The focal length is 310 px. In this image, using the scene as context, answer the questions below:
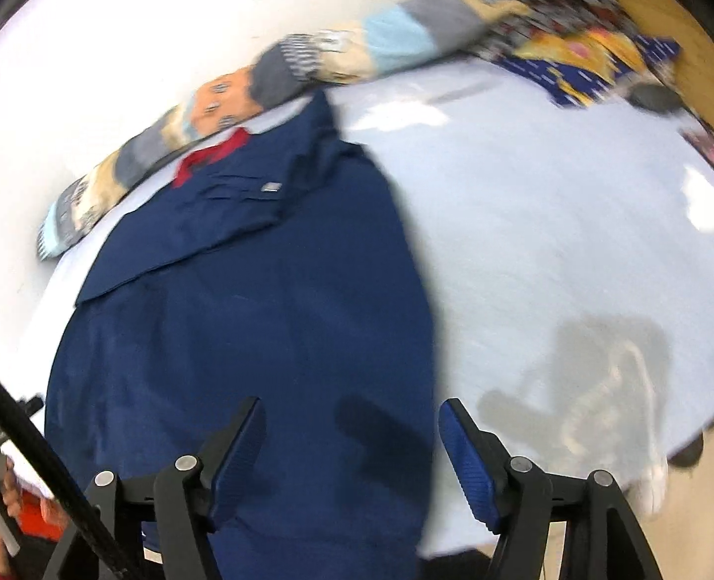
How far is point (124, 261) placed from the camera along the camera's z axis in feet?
1.140

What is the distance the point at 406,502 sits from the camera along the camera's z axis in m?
0.116

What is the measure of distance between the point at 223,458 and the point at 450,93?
465 mm

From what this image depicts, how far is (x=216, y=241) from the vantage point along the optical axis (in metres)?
0.272

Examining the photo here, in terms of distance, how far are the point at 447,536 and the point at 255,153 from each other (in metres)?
0.461

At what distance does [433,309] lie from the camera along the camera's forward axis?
0.171 meters

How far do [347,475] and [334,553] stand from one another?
4.6 centimetres

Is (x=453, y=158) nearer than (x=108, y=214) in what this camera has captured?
Yes

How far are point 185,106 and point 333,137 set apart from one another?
0.571 meters

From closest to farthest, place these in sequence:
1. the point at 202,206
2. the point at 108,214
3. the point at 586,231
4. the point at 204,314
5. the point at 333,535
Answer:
the point at 333,535 → the point at 586,231 → the point at 204,314 → the point at 202,206 → the point at 108,214

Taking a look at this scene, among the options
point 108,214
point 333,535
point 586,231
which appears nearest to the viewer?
point 333,535

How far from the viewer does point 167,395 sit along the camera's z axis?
0.192 m

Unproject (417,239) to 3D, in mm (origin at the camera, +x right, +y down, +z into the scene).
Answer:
(41, -35, 205)

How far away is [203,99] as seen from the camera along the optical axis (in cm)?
58.0

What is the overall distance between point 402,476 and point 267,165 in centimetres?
35.0

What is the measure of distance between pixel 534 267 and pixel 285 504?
0.199m

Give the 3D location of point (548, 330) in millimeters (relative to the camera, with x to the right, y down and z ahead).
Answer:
(105, 20, 142)

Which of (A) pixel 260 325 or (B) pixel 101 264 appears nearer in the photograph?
(A) pixel 260 325

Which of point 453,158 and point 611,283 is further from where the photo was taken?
point 453,158

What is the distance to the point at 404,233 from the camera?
0.209 m

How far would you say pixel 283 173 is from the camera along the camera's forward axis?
30.8cm

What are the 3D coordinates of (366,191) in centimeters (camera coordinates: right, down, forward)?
(0.8, -8.3, 24.7)

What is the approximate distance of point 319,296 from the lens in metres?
0.198
